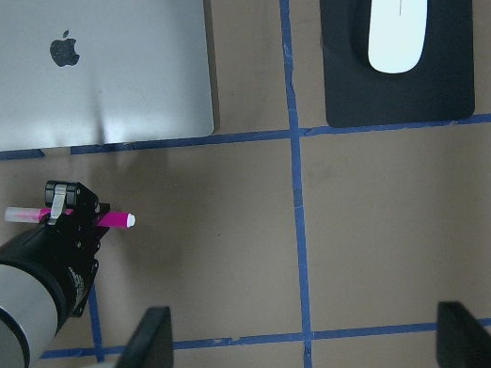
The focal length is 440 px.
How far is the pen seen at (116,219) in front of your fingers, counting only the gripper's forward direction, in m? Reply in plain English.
About 0.269m along the axis.
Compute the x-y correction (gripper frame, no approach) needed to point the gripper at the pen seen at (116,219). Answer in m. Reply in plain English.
It's 0.166m left and 0.032m down in the gripper's frame.
